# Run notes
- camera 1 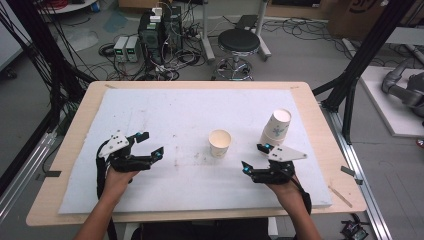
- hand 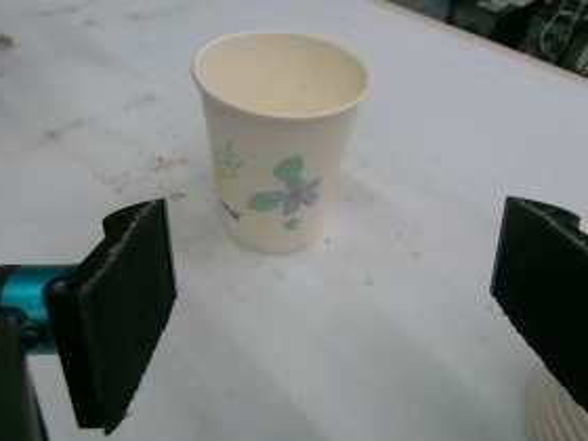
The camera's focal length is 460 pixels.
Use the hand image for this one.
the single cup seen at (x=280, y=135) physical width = 5.8cm.
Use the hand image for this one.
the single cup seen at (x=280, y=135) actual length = 9.5cm.
